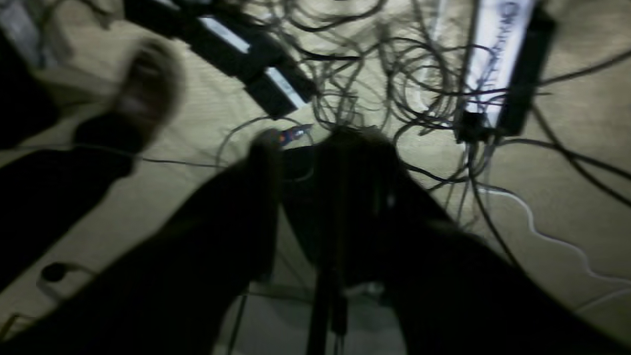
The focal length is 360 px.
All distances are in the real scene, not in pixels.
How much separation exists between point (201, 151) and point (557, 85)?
0.583 meters

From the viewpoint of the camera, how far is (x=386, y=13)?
1.562 ft

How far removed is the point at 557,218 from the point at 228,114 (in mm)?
604

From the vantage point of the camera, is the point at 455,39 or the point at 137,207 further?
the point at 137,207

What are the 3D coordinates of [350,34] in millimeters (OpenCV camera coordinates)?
(49, -198, 500)

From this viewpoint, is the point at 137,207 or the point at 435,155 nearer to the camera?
the point at 435,155

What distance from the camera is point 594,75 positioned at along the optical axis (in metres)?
0.478

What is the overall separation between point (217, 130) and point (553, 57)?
52.4 cm

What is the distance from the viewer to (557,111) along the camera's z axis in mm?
518

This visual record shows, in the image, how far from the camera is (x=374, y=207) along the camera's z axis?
88 mm

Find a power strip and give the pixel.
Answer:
(501, 60)

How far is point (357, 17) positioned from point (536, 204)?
0.442m

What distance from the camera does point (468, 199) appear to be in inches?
24.87

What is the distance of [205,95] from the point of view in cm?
60.5

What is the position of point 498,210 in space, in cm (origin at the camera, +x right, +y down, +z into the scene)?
(32.7, 5.9, 64.1)

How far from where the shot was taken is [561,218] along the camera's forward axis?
0.631 m

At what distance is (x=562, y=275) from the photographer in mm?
706
